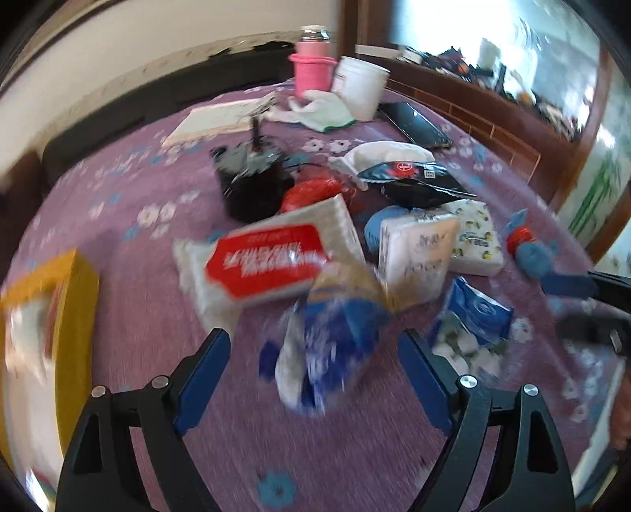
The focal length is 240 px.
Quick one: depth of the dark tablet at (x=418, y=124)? about 33.3 centimetres
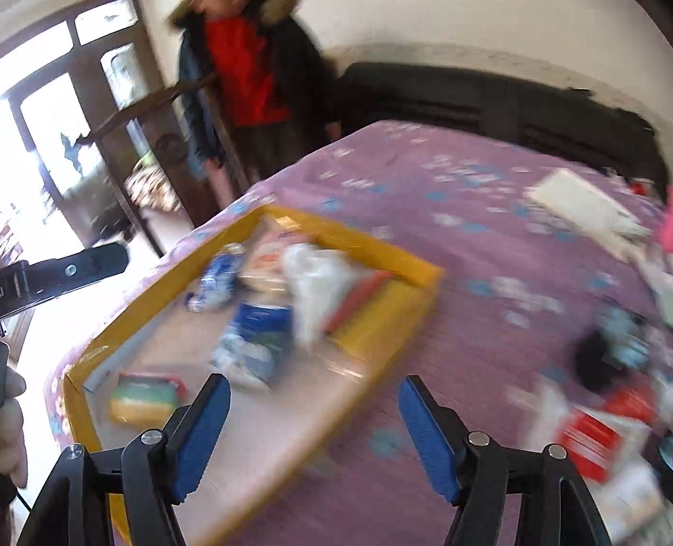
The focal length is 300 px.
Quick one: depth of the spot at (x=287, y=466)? about 14.1 centimetres
